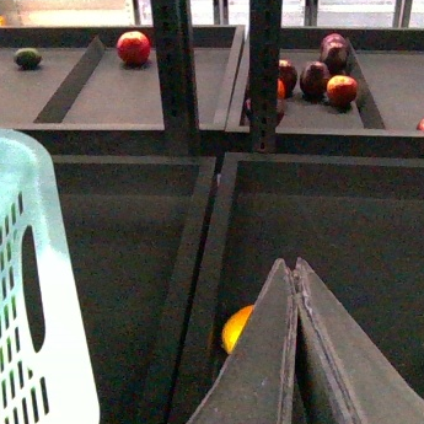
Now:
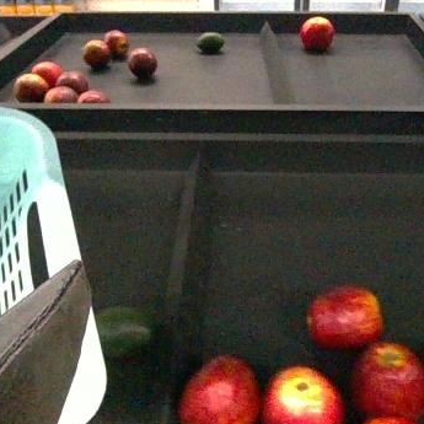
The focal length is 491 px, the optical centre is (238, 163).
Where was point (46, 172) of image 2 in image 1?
[41, 195]
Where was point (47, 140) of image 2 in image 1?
[43, 162]
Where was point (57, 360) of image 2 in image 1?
on the gripper
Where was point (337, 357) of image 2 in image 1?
hidden
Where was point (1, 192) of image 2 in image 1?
out of view
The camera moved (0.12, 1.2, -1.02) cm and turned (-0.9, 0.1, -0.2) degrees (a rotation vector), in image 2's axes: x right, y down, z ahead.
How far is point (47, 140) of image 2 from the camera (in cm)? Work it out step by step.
Match in image 1: (43, 162)
Lens distortion: small
Without the rotation = (43, 162) rotated by (0.9, -0.1, 0.2) degrees = (42, 154)
Parallax in y = 154 - 140 = 14 px
Pixels from centre = 154 - 163 = -9 px
Depth = (focal length · move down - pixels from centre · move ahead) / parallax = (491 · 1.2 - (-9) · (-1.02)) / 14 = (589.2 - 9.18) / 14 = 580.02 / 14 = 41.4 cm
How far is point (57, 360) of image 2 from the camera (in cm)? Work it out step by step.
Match in image 1: it moves with the camera, so can't triangulate
Estimated depth ≈ 8.6 cm
